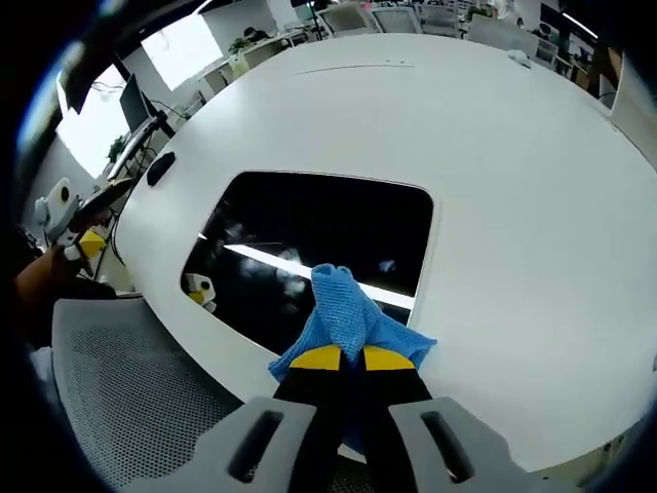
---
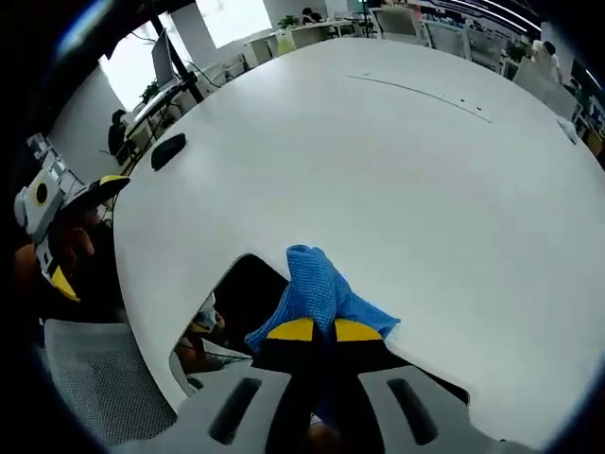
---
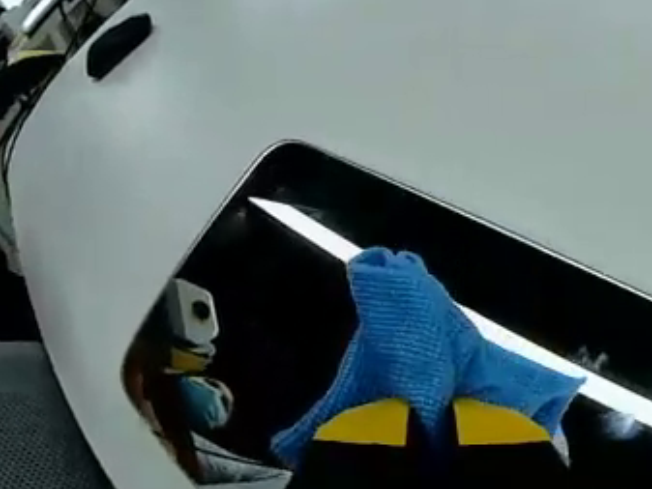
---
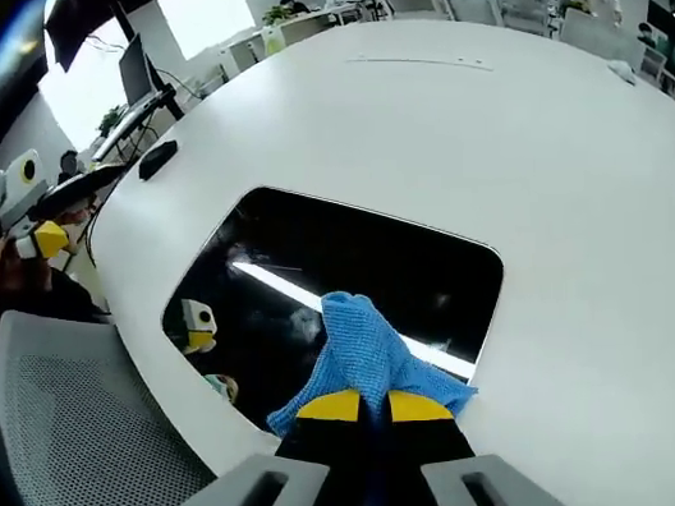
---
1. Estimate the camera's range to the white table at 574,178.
around 16.0 cm
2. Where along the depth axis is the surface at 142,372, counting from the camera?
around 17.8 cm
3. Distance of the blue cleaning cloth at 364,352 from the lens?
around 10.1 cm
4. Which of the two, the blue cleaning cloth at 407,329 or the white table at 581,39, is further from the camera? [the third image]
the white table
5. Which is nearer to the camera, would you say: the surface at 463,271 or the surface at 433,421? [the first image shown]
the surface at 433,421
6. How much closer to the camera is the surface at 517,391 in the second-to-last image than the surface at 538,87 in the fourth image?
15.5 cm
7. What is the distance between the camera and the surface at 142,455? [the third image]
around 17.0 cm
